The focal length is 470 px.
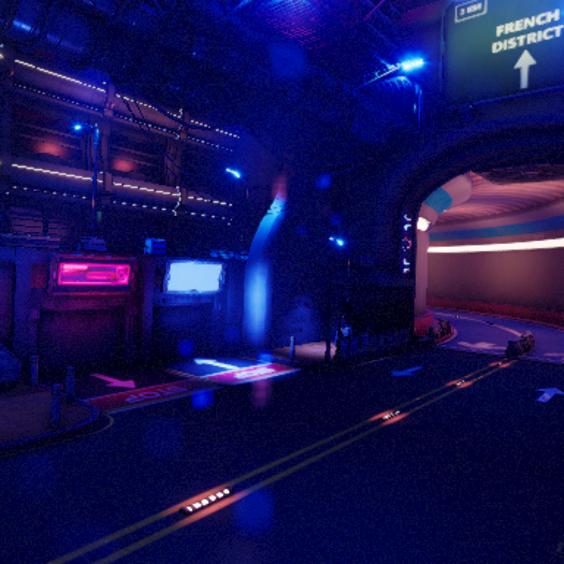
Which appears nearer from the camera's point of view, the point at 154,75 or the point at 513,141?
the point at 154,75

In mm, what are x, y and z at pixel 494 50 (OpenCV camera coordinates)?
(10199, -11171, 22696)

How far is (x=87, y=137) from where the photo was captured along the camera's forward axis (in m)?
24.6

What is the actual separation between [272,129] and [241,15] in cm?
572

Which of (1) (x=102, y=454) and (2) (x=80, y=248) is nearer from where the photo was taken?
(1) (x=102, y=454)

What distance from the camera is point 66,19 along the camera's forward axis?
12854 mm

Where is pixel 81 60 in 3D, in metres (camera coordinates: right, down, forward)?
(-6.11, -6.74, 14.04)

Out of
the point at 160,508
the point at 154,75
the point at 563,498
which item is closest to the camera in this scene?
the point at 160,508

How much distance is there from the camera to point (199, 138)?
97.8ft

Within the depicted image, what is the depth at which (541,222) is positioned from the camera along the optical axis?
48.0 meters

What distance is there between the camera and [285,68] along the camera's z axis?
57.3 ft

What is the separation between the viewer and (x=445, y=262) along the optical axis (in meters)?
65.4

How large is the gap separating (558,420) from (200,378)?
12.5 metres

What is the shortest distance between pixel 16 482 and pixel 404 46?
27.0 m

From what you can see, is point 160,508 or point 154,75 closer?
point 160,508

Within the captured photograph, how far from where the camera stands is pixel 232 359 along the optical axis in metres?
22.9

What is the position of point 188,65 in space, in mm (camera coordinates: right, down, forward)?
(-3265, -7565, 16180)

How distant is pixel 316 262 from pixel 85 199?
13163mm

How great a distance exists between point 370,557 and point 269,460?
390cm

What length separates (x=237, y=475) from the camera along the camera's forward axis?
1004 centimetres

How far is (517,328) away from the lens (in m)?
42.6

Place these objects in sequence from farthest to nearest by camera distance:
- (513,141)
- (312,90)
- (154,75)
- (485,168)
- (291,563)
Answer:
(485,168) → (513,141) → (312,90) → (154,75) → (291,563)

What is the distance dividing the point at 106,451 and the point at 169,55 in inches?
491
